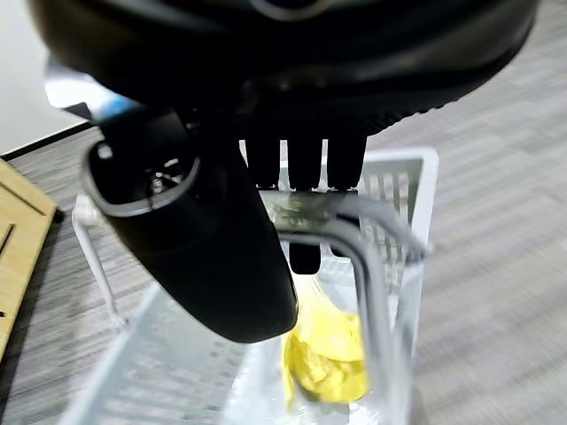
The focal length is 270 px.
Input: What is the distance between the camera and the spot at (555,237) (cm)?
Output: The spot at (555,237) sits about 64.8 centimeters away.
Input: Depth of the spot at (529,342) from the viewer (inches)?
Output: It's roughly 20.8 inches from the lens.
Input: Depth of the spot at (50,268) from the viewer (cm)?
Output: 107.2 centimeters.
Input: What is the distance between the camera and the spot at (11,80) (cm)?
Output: Somewhere near 140.4 centimeters.
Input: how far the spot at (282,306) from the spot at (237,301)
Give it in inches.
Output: 0.7 inches
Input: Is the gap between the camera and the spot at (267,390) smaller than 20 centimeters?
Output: no
